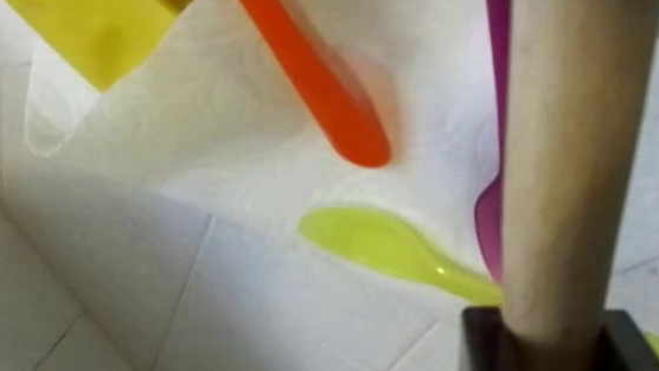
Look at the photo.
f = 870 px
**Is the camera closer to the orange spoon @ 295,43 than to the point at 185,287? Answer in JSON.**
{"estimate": true}

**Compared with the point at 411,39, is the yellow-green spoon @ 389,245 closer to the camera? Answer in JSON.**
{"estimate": false}

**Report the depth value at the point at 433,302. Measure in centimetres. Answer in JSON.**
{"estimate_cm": 36.5}

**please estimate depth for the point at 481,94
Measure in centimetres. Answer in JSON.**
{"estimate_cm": 28.0}

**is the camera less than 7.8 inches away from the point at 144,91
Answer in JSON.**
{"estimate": false}

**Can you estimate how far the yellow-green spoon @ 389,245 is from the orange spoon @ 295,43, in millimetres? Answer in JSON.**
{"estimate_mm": 112}

